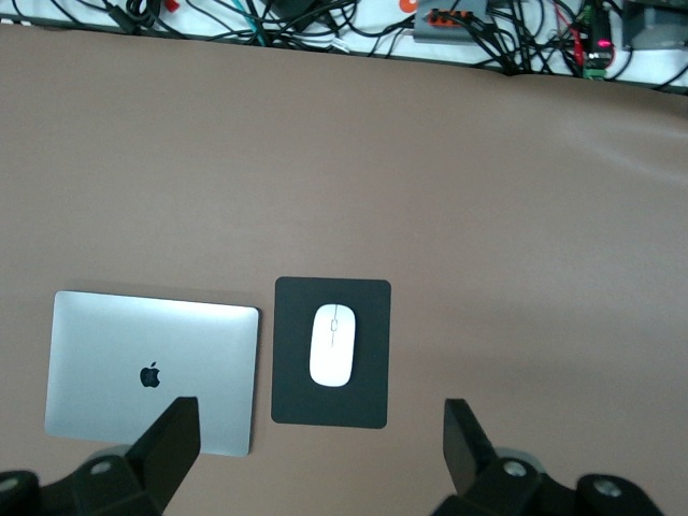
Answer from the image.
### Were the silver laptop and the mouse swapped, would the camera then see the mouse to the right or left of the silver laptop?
Left.

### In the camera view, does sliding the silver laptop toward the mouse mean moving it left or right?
Right.

